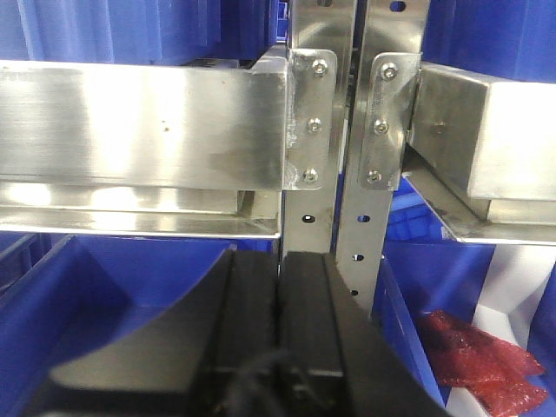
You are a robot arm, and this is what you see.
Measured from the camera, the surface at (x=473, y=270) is 37.7 in away.
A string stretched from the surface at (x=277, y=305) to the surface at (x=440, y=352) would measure 33.9 in.
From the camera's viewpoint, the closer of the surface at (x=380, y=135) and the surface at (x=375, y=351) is the surface at (x=375, y=351).
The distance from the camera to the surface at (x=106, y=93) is 9.0 in.
